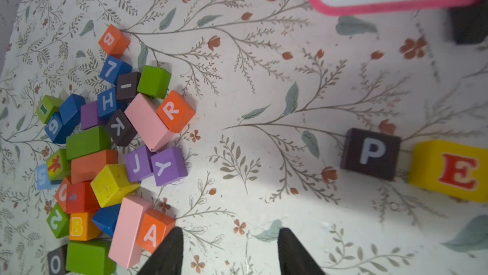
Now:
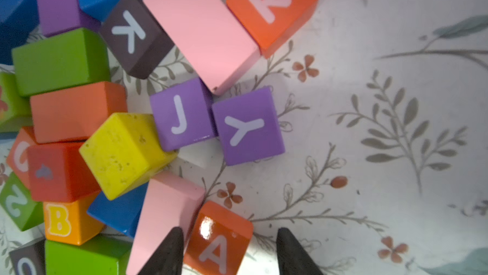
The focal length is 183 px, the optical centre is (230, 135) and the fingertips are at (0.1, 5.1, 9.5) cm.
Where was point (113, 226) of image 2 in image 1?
[103, 225]
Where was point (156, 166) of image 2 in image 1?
[125, 189]
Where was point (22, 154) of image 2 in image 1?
[63, 191]
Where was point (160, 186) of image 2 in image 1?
[128, 201]
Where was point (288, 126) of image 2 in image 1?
[189, 164]
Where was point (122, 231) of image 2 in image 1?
[107, 229]
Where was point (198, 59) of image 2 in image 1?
[144, 136]
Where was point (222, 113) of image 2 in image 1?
[154, 160]
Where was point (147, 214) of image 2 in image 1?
[120, 217]
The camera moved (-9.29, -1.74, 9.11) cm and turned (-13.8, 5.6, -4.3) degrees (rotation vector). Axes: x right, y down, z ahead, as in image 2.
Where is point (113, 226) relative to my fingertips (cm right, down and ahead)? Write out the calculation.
Match in image 1: (103, 225)
Lens distortion: small, but non-square pixels can throw off triangulation
Depth ≈ 10.7 cm
Right of the camera ≈ -6.8 cm
Down from the camera ≈ 4.9 cm
Offset = (right, down, depth) − fingertips = (-6.8, 4.9, 10.7) − (0.1, 5.1, 9.5) = (-6.9, -0.2, 1.2) cm
Between the fingers? no
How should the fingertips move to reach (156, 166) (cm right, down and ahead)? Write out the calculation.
Match in image 1: (125, 189)
Lens distortion: small
With the camera's turn undone = (125, 189) rotated by (13.8, -5.6, 4.3) degrees = (102, 137)
Disparity in x = 102 − 156 = -54 px
Pixels from centre = 102 − 230 = -128 px
Depth = (focal length × move right − pixels from centre × move ahead) ÷ disparity = (183 × (-9.29) − (-128) × 9.11) ÷ (-54) = (-1700.07 − (-1166.08)) ÷ (-54) = -533.99 ÷ (-54) = 9.9 cm
Right of the camera ≈ -4.0 cm
Down from the camera ≈ 1.5 cm
Offset = (right, down, depth) − fingertips = (-4.0, 1.5, 9.9) − (0.1, 5.1, 9.5) = (-4.1, -3.6, 0.4) cm
Between the fingers? no
